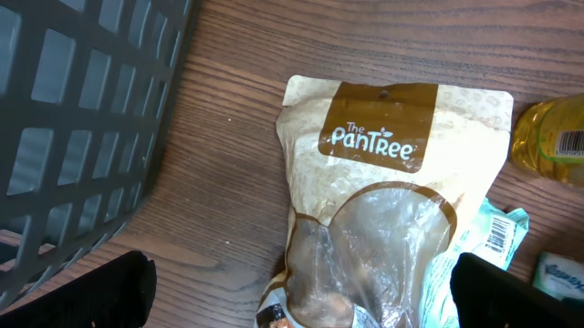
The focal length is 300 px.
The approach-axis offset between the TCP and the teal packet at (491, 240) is 0.10 metres.
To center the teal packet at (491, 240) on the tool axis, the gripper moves 0.15 metres right and 0.07 metres down.
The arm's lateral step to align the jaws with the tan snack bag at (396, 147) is 0.07 metres right.
